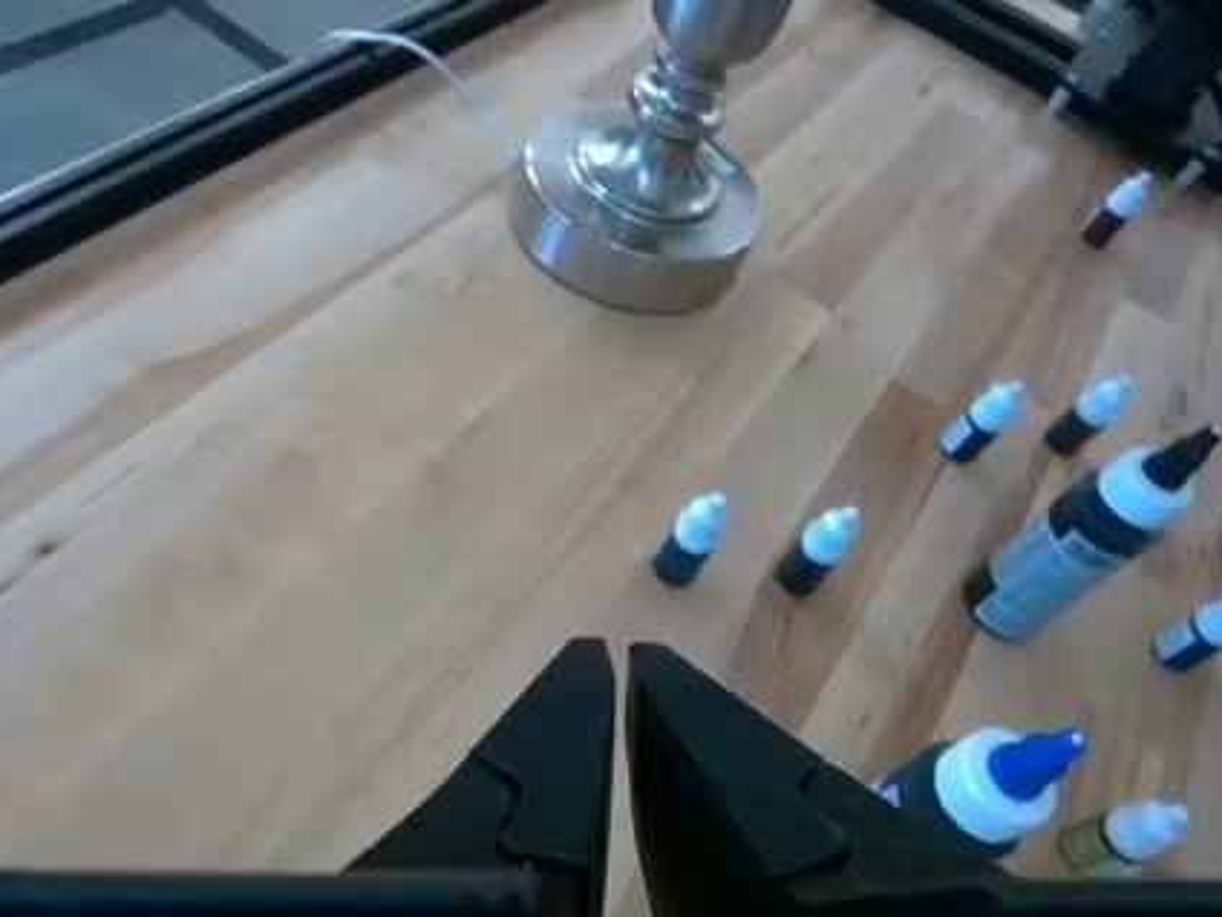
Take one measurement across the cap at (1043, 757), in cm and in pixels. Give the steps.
Real size: about 2.4 cm
Endpoints: (994, 782), (1081, 739)
Size in pixels = sqrt((1081 - 994)^2 + (782 - 739)^2) = 97 px
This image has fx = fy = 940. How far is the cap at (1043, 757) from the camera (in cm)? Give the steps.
Depth = focal length * real size / size in pixels = 940 * 2.4 / 97 = 23.3 cm
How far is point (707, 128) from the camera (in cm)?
44.4
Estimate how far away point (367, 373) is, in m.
0.41
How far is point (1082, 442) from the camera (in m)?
0.48
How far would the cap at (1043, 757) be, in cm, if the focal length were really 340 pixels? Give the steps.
Depth = focal length * real size / size in pixels = 340 * 2.4 / 97 = 8.4 cm
